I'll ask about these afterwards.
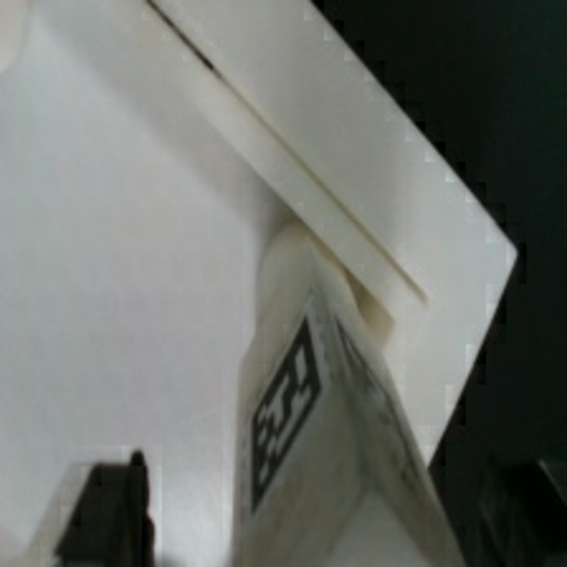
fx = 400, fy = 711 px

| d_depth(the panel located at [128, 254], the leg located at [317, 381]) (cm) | 6 |
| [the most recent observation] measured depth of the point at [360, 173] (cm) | 11 |
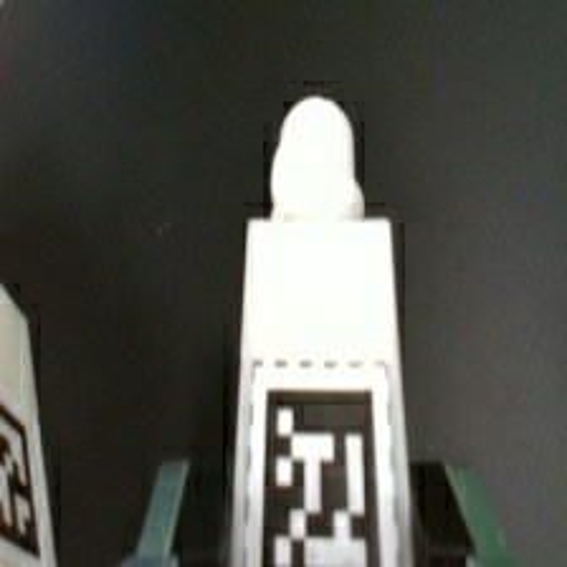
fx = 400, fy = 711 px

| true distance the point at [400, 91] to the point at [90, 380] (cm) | 11 |
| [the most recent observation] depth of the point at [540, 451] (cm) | 10 |
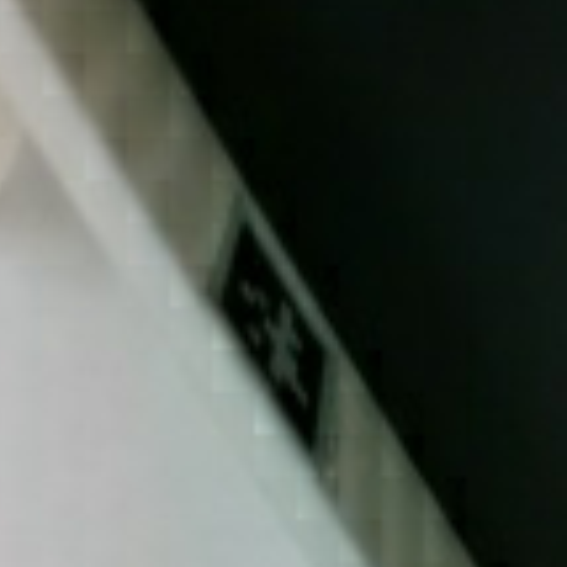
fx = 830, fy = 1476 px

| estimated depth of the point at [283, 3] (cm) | 14 |
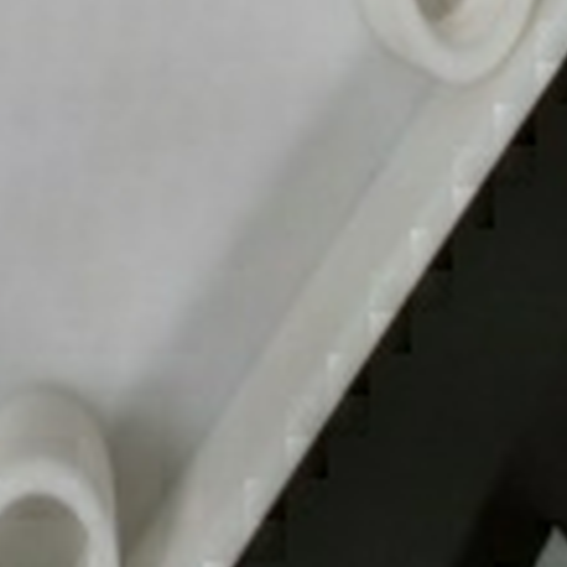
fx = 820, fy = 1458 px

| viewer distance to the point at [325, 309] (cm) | 18 |
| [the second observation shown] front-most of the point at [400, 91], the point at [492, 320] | point at [492, 320] |
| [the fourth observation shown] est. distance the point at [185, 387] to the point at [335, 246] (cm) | 4 |
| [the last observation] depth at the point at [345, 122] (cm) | 19 |
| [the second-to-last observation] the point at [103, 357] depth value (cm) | 15 |
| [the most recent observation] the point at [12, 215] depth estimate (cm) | 18 |
